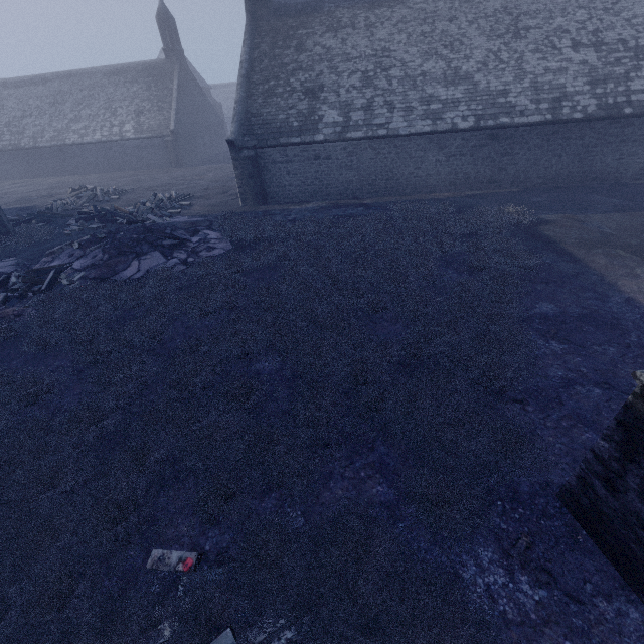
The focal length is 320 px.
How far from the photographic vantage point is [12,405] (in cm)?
605

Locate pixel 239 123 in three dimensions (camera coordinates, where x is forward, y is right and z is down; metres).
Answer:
(16.25, -4.14, -10.03)

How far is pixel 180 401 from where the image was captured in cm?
614

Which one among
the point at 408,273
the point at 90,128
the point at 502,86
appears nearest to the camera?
the point at 408,273

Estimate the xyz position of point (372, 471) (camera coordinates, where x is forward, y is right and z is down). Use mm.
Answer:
(4734, 747, 2197)

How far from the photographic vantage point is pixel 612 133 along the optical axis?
14586 millimetres

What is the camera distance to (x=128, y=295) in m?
9.81

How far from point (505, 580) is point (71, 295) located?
11756 mm

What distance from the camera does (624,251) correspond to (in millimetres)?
9758

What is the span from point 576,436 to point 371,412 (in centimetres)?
311

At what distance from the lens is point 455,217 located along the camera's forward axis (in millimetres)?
12523

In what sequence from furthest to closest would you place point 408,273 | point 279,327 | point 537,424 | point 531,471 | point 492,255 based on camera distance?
1. point 492,255
2. point 408,273
3. point 279,327
4. point 537,424
5. point 531,471

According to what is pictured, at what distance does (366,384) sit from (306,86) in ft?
55.7

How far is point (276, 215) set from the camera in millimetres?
15805

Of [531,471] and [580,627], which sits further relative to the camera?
[531,471]

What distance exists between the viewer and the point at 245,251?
40.4ft

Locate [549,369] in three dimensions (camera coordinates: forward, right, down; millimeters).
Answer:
(6082, 4305, 903)

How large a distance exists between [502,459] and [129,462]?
5.48 meters

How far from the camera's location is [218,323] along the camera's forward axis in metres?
7.70

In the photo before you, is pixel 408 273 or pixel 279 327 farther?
pixel 408 273

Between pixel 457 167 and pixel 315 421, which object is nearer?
pixel 315 421

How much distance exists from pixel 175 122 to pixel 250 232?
2611 cm

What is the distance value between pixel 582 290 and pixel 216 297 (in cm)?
949
